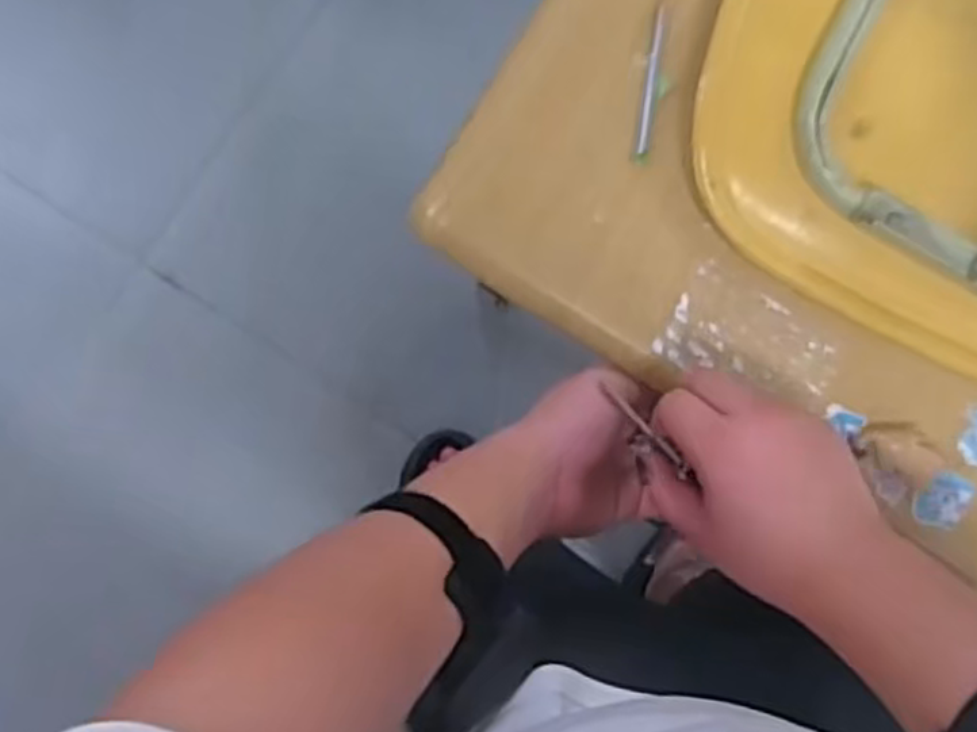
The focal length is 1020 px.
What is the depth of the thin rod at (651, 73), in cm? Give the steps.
Edge pixels: (664, 6), (641, 162)
True size ≈ 8.5 cm
Size in pixels = √((664 − 641)² + (162 − 6)²) = 158 px
Depth = focal length × true size / size in pixels = 1020 × 8.5 / 158 = 54.9 cm
